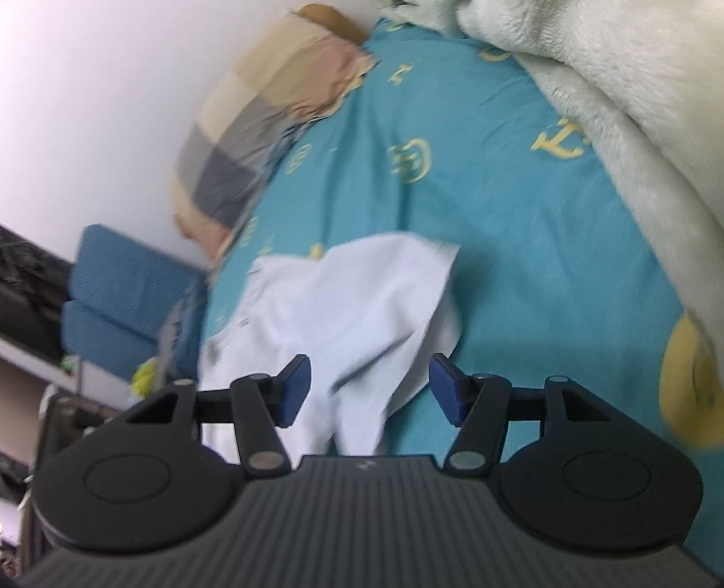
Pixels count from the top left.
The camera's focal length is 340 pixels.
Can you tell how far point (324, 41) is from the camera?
About 66.7 cm.
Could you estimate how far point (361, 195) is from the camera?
Around 39.2 cm.
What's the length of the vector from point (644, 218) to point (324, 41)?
About 84.3 cm, straight-line.
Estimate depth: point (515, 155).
Around 23.3 cm.
